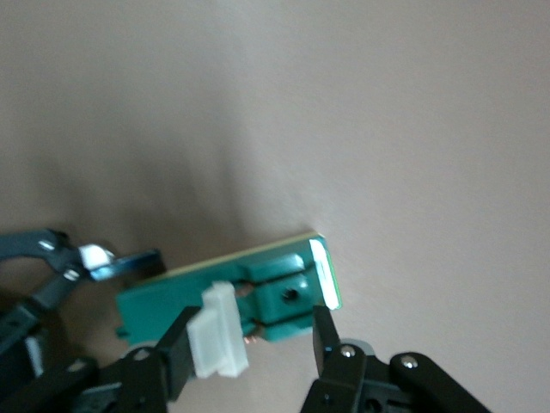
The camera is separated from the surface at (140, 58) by 8.1 inches.
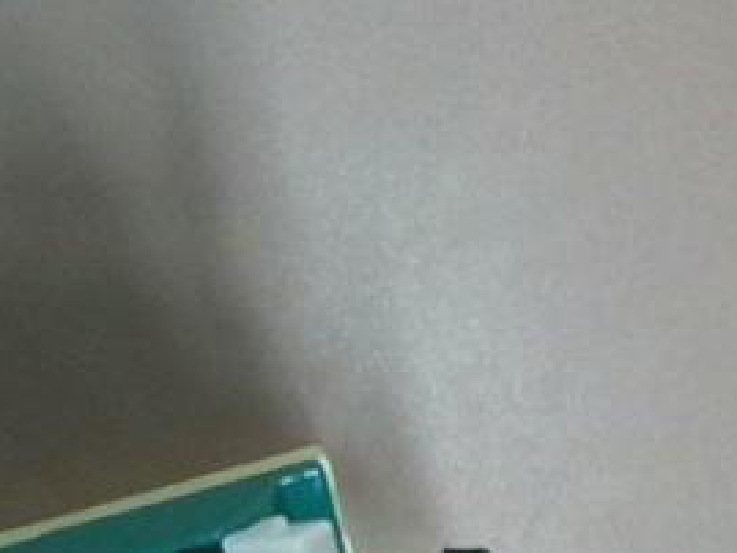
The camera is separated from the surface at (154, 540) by 6.8 inches.
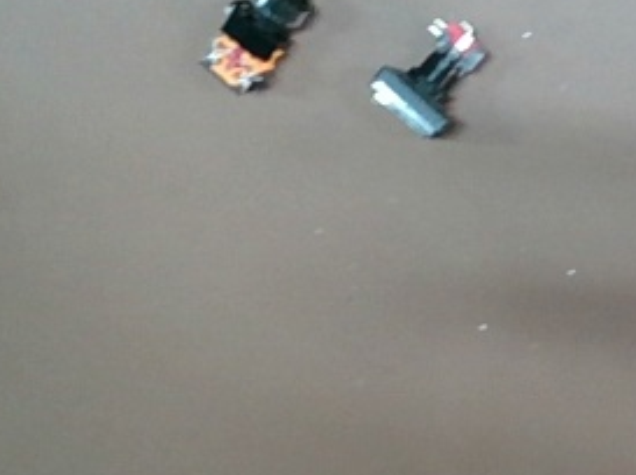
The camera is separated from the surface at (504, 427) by 22.9 inches.
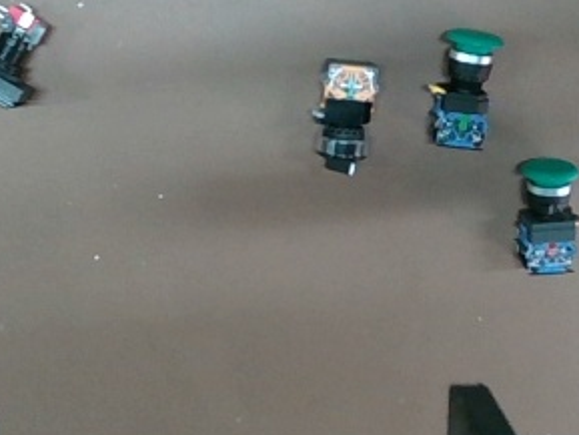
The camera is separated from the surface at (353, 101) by 20.6 inches.
